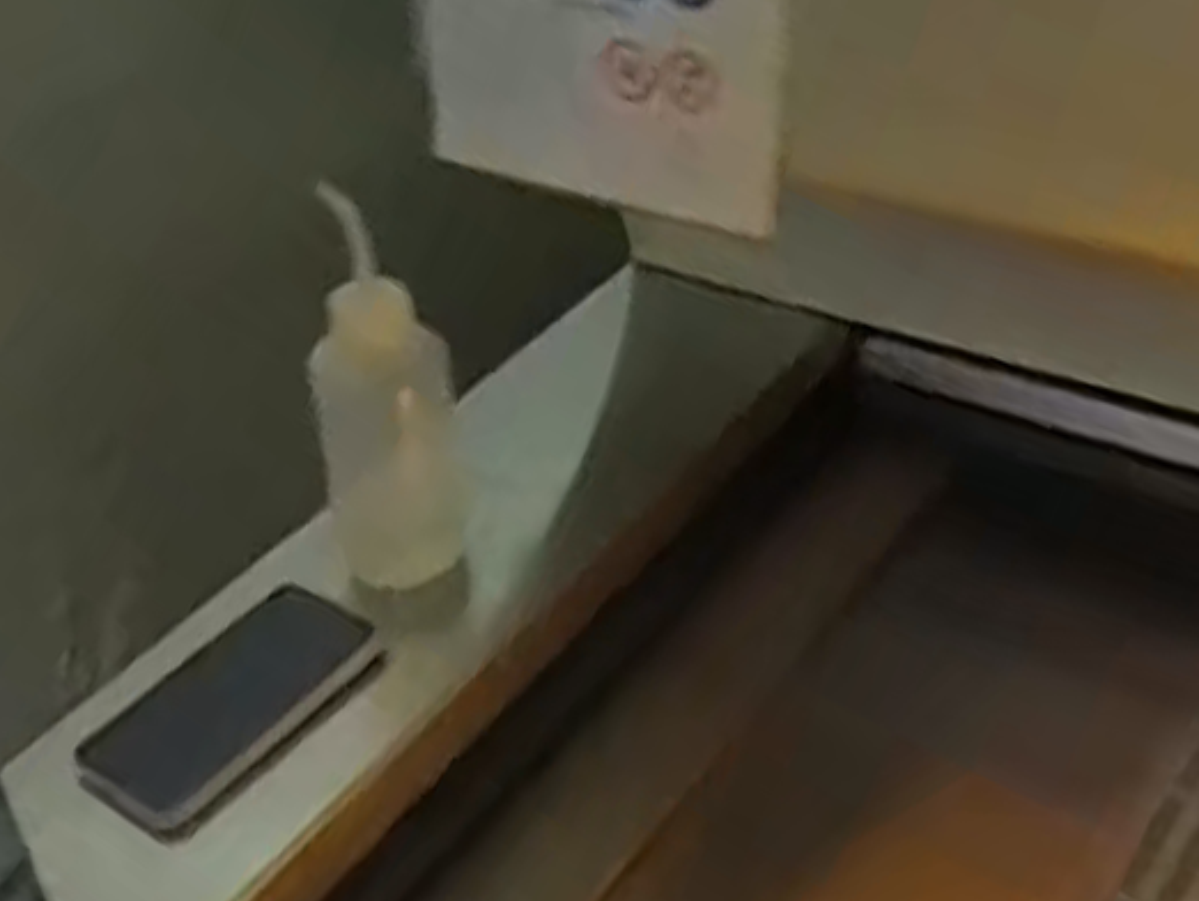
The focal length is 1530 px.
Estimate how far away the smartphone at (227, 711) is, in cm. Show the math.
Opposite edges: (110, 807), (340, 606)
Physical span across the line of sight ≈ 16.1 cm
Apparent span = √((340 - 110)² + (807 - 606)²) = 305 px
Depth = focal length · physical span / apparent span = 1530 · 16.1 / 305 = 80.8 cm
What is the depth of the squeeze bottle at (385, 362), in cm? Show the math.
Opposite edges: (339, 189), (403, 592)
Physical span across the line of sight ≈ 22.2 cm
Apparent span = √((403 - 339)² + (592 - 189)²) = 408 px
Depth = focal length · physical span / apparent span = 1530 · 22.2 / 408 = 83.2 cm
